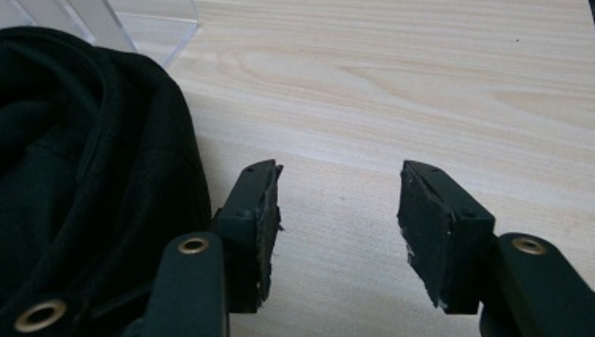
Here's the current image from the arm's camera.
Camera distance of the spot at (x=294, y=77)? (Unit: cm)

Roughly 21.0 centimetres.

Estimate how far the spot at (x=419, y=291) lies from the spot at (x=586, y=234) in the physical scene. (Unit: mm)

Roughly 74 millimetres.

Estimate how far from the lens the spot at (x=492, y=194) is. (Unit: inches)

Roughly 6.0 inches.

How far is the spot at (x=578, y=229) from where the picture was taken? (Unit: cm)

Roughly 13.7 centimetres.

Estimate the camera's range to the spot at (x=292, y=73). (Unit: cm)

Roughly 21.2 centimetres.

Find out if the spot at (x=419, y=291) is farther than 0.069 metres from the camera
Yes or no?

Yes.

